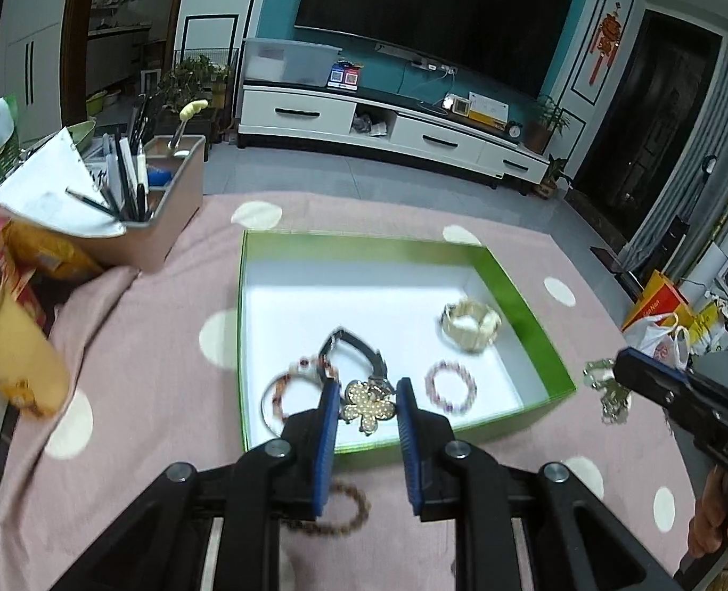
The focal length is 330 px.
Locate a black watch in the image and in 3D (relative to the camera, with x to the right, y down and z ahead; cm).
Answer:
(361, 347), at (-0.2, 4.6, 29.1)

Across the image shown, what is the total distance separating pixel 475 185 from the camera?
1.996 m

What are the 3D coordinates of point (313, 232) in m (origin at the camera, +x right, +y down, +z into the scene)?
(-0.048, -0.060, 0.305)

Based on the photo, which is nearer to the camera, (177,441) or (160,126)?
(177,441)

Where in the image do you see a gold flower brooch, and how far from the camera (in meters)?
[369, 407], 0.121 meters

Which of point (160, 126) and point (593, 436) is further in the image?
point (160, 126)

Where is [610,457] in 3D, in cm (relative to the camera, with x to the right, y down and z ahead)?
(29.7, 19.3, 27.4)

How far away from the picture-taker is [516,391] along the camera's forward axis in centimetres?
31.6

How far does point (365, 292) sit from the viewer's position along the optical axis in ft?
1.209

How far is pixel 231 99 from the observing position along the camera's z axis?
1.483m

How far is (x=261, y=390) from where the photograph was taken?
0.254m

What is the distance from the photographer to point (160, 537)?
43 millimetres

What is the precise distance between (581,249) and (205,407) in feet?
7.472

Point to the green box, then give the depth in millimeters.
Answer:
[521, 321], 316 millimeters

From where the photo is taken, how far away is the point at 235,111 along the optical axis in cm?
152.9

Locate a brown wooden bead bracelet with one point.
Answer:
(345, 515)

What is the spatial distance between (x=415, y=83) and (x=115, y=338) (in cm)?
210.6

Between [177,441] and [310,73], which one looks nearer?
[177,441]

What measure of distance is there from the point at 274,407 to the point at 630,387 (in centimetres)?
25.0

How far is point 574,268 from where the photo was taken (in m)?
0.578

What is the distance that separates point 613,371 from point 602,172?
3.158m
